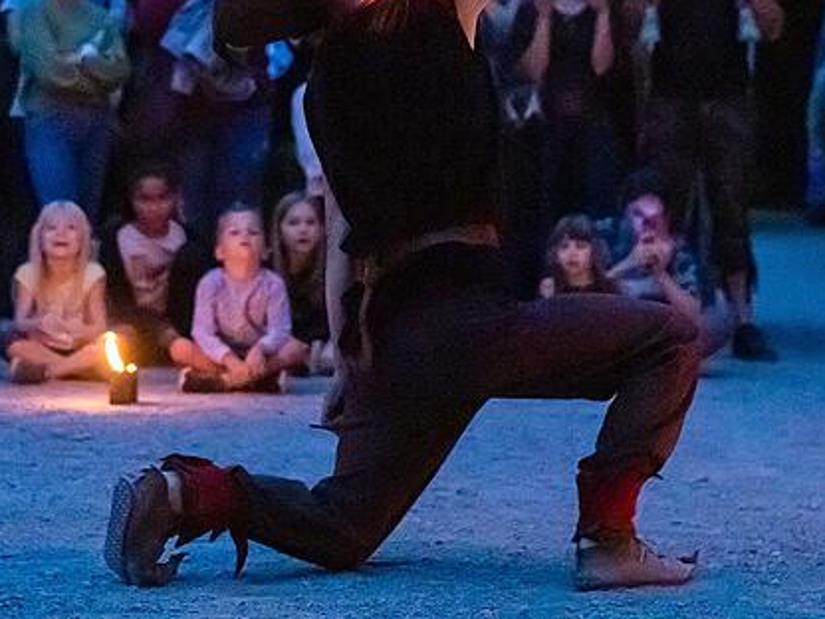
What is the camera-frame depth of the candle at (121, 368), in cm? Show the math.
Edges: (114, 330), (119, 405)
Actual size parallel to the image plane ~ 26.2 cm
Size in the image = sqrt((119 - 114)**2 + (405 - 330)**2) = 75 px
Focal length ~ 2810 px
Depth = focal length * actual size / size in the image = 2810 * 26.2 / 75 = 981.6 cm
